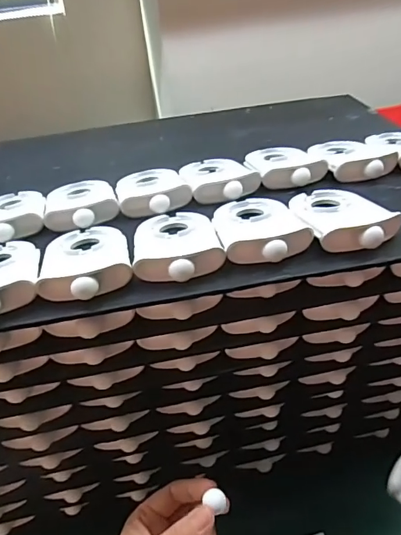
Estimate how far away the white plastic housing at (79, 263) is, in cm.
30.1
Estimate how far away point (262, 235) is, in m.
0.309
